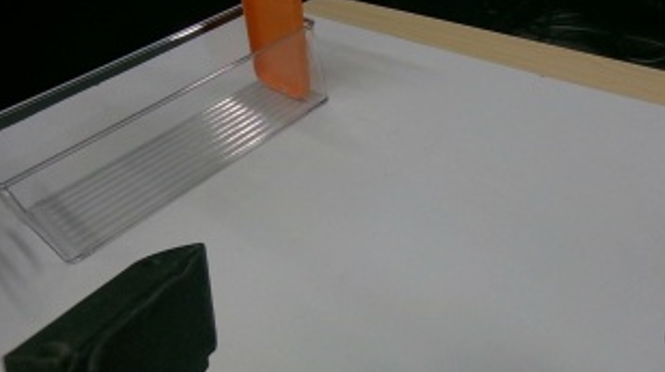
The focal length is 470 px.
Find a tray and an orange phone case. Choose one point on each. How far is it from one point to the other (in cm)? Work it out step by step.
Tray: pixel (196, 121), depth ~ 43.0 cm
Orange phone case: pixel (285, 69), depth ~ 40.4 cm
Gap in the image plane ~ 9.6 cm
Depth gap = 43.0 - 40.4 = 2.6 cm
Distance = sqrt(gap in the image plane**2 + depth gap**2) = sqrt(9.6**2 + 2.6**2) = 9.9 cm
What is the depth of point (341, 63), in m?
0.484
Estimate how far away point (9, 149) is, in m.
0.424
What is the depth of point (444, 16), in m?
1.649
